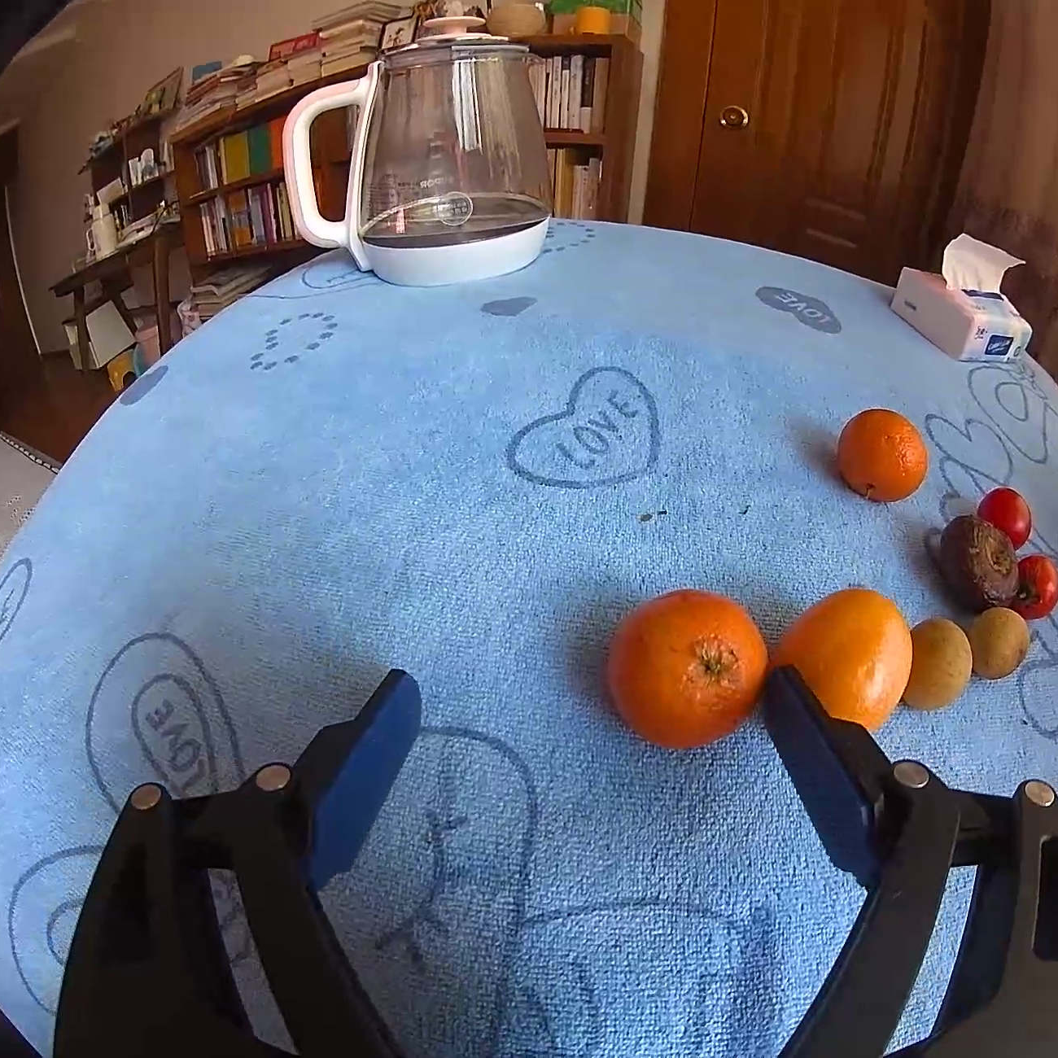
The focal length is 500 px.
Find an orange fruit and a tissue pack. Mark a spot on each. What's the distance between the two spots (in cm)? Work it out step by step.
Orange fruit: at (688, 655), depth ≈ 10.5 cm
Tissue pack: at (960, 310), depth ≈ 29.2 cm
Difference across the image ≈ 34.8 cm
Depth difference = 29.2 − 10.5 = 18.7 cm
Distance = √(difference across the image² + depth difference²) = √(34.8² + 18.7²) = 39.5 cm
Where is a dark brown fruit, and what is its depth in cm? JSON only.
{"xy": [978, 560], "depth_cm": 14.4}
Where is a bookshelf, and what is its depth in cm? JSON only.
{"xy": [612, 145], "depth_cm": 87.7}
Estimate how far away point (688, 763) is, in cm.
11.8
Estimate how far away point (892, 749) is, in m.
0.119
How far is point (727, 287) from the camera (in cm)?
32.9
